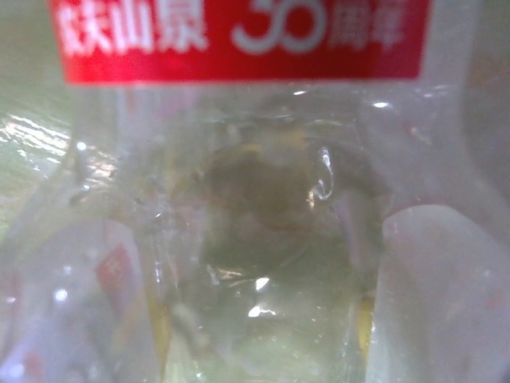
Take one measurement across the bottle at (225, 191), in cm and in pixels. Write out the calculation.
Real size ≈ 8.4 cm
Endpoints: (37, 191), (384, 191)
Apparent size = 384 - 37 = 347 px
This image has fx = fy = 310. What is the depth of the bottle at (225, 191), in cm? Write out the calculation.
Depth = focal length · real size / apparent size = 310 · 8.4 / 347 = 7.5 cm
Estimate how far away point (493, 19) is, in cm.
6.1
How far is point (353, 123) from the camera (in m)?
0.069
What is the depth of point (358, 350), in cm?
10.3
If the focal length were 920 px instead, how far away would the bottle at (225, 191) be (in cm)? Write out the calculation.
Depth = focal length · real size / apparent size = 920 · 8.4 / 347 = 22.3 cm
